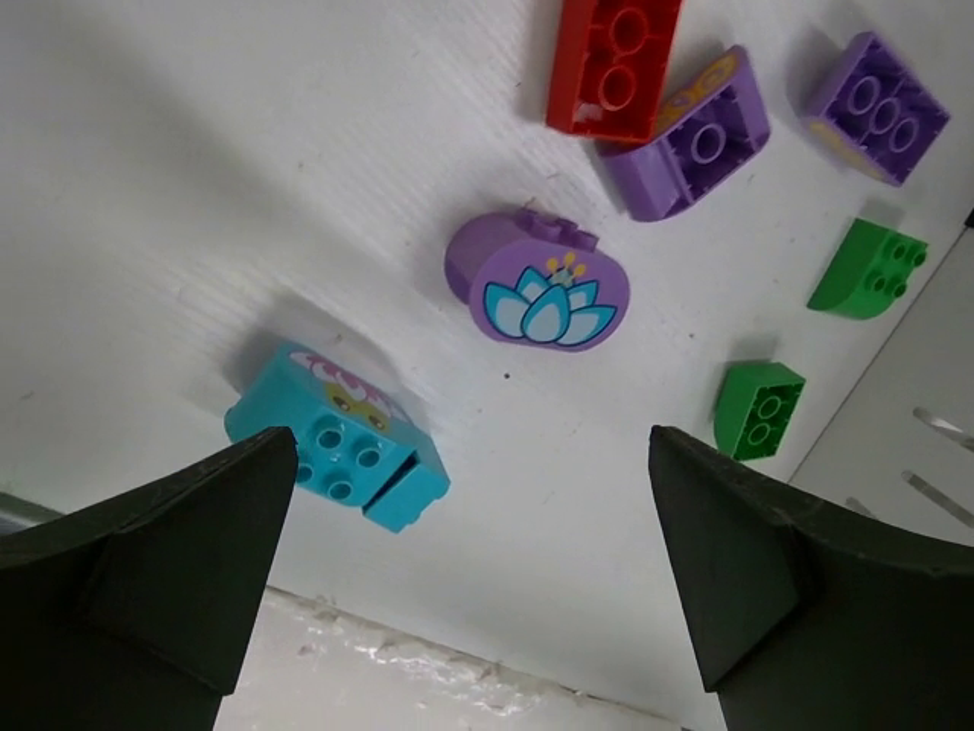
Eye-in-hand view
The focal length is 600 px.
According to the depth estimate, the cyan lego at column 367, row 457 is 20.6 cm from the camera.
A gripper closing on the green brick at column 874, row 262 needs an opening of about 3.7 cm.
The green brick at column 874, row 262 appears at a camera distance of 27.2 cm.
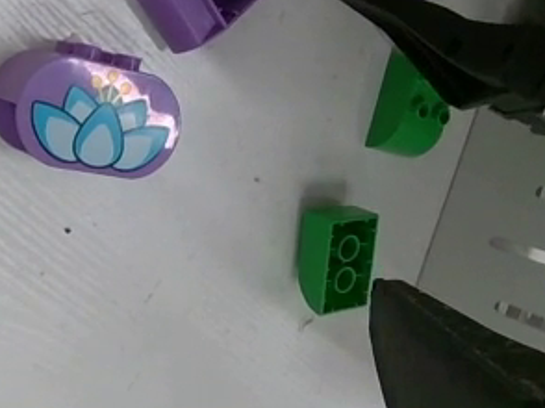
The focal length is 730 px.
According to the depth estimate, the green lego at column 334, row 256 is 34.5 cm from the camera.
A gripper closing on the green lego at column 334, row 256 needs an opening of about 3.7 cm.
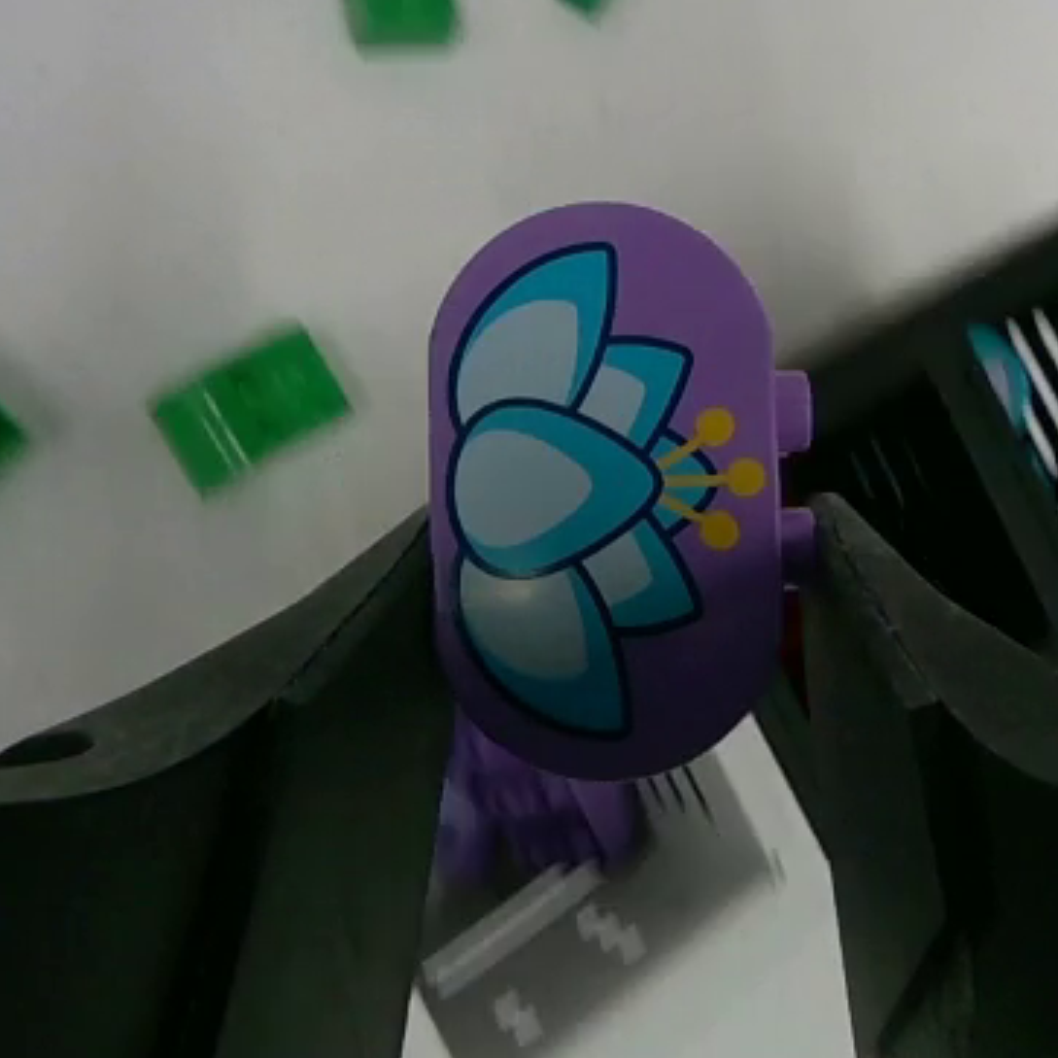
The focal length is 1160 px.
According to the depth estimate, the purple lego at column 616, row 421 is 12.4 cm from the camera.
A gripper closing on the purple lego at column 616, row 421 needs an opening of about 3.7 cm.
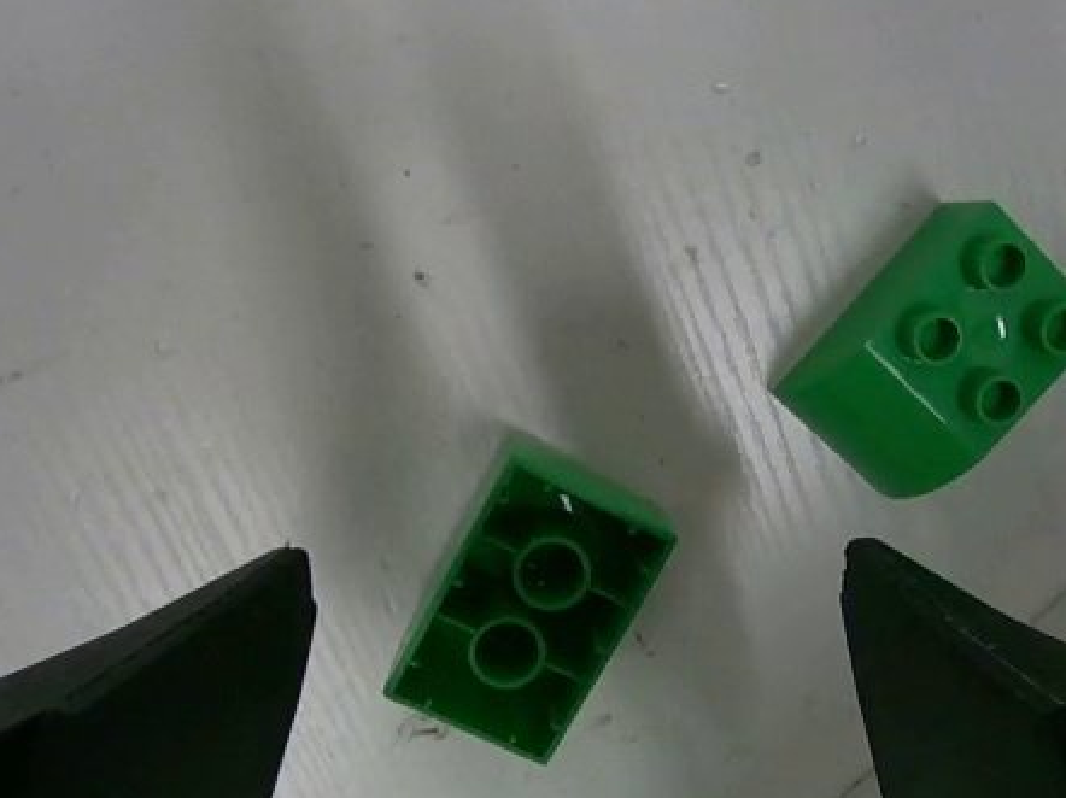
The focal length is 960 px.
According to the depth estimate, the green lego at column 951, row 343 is 15.9 cm from the camera.
